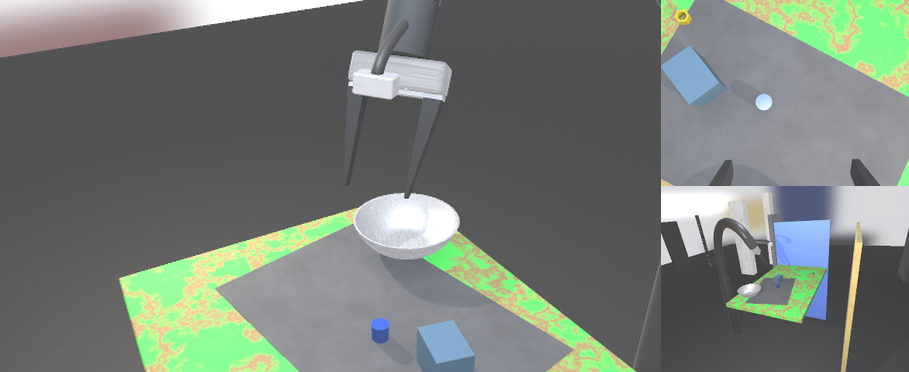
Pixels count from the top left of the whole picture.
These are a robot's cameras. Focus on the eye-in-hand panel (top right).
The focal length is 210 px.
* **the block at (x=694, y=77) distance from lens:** 26.7 cm
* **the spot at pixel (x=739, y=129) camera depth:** 31.3 cm
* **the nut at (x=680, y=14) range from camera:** 32.6 cm
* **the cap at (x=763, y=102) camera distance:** 29.9 cm
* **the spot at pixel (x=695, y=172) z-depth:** 30.1 cm
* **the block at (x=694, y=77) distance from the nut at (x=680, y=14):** 12.5 cm
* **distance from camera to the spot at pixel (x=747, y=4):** 34.1 cm
